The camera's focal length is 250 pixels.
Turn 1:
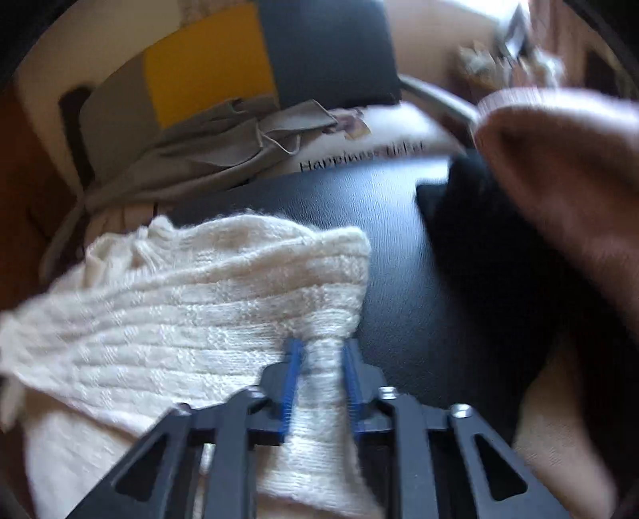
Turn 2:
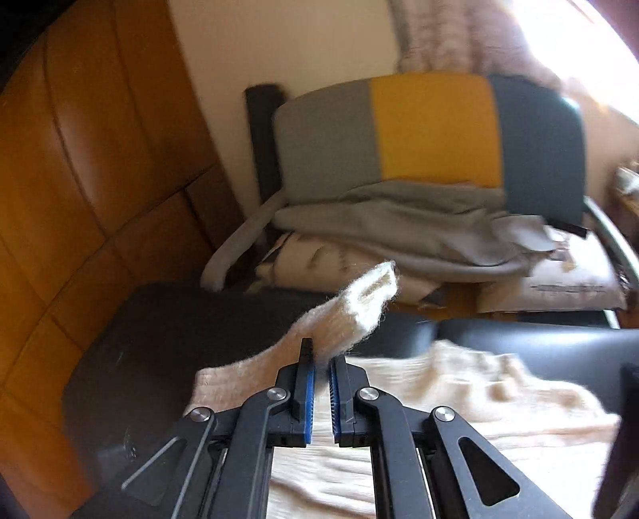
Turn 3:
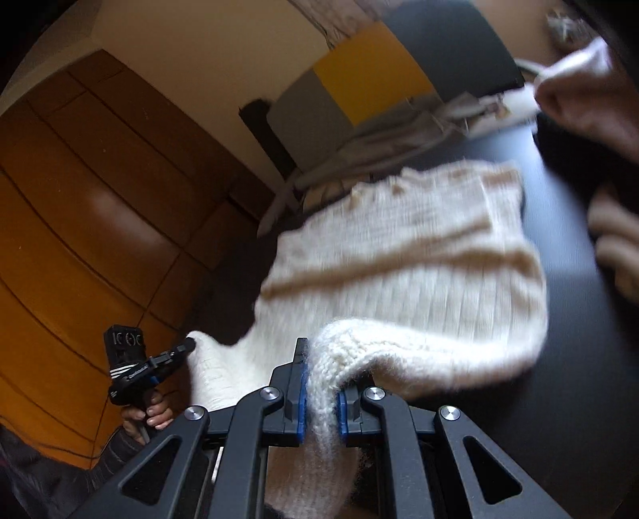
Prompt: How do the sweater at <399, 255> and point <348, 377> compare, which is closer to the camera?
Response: Point <348, 377> sits closer.

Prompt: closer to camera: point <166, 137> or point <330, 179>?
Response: Point <330, 179> is closer.

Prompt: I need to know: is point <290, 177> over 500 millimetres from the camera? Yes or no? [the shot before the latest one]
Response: yes

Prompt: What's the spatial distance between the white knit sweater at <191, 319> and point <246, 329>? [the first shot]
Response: ~43 millimetres

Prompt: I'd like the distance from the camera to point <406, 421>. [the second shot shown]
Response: Roughly 62 millimetres.

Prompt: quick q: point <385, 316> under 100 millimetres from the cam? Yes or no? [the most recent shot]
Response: no

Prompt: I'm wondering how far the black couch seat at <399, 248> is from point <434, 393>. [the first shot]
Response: It's about 106 millimetres.

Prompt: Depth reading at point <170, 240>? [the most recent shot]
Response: That's 1107 millimetres.

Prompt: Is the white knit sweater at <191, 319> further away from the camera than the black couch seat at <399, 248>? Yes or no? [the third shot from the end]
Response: no

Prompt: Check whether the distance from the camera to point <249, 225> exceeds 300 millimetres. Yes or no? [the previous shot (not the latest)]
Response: yes

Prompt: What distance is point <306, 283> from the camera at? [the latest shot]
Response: Depth: 368 millimetres.

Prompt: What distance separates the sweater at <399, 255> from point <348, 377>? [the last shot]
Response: ~198 millimetres

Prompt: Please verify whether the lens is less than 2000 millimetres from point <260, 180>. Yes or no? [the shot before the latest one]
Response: yes

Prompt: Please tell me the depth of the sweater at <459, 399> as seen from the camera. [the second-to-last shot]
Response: 202 millimetres, roughly.

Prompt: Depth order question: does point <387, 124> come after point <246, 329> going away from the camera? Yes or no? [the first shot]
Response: yes

